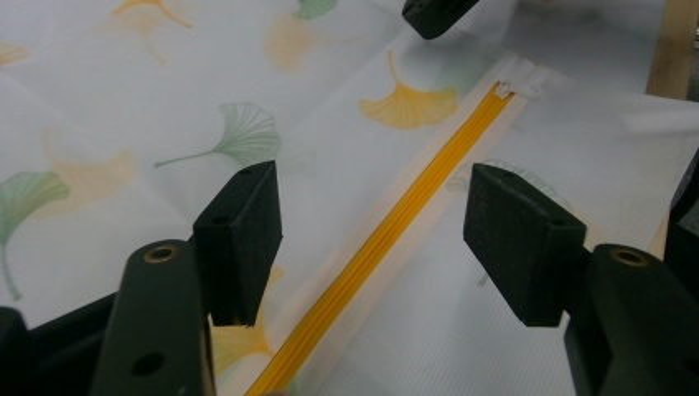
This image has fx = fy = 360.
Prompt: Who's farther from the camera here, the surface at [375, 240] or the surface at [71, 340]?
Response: surface at [375, 240]

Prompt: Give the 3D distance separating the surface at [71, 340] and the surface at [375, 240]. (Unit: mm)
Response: 110

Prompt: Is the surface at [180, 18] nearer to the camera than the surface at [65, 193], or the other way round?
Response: surface at [65, 193]

